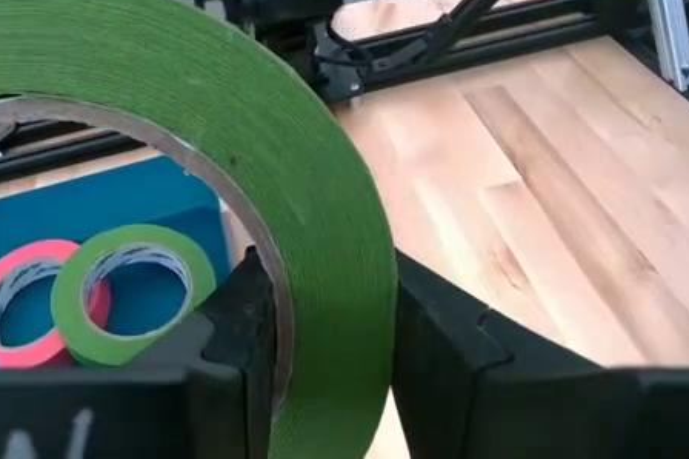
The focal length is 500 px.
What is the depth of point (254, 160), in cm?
8.3
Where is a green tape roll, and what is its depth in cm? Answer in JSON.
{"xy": [131, 244], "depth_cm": 39.9}
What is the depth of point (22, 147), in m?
0.55
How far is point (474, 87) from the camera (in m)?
0.53
